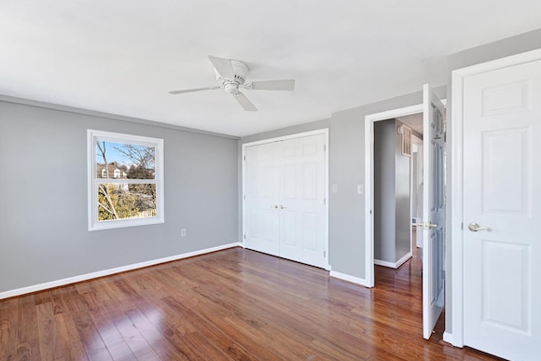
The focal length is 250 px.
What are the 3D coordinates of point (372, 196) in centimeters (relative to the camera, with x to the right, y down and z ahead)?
(130, 21, 323)

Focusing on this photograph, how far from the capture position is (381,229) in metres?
4.13

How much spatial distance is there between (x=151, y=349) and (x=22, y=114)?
3087mm

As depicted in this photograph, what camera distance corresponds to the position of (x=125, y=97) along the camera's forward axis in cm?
289

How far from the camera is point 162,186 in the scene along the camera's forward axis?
13.6ft

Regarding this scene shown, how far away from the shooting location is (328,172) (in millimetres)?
3808

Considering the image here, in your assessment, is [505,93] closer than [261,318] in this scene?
Yes

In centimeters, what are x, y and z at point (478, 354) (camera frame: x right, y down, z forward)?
(155, 130, 190)

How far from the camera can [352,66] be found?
2186mm

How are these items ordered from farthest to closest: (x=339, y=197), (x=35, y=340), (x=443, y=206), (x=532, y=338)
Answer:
(x=339, y=197)
(x=443, y=206)
(x=35, y=340)
(x=532, y=338)

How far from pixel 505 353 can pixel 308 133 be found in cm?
321

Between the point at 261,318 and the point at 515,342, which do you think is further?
the point at 261,318

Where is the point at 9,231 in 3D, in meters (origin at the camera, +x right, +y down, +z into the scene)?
(-3.00, 0.59, 2.82)

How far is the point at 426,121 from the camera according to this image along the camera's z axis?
2064mm

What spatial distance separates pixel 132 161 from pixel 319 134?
2.95 meters

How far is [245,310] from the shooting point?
2579 millimetres

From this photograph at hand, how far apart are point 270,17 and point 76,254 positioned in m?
3.68

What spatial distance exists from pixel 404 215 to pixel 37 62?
510cm

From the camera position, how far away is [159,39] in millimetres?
1754

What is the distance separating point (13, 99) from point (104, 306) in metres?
2.56

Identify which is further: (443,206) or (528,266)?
(443,206)

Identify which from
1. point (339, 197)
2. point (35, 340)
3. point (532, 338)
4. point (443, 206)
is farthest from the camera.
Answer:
point (339, 197)

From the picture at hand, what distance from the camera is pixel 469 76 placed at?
76.7 inches
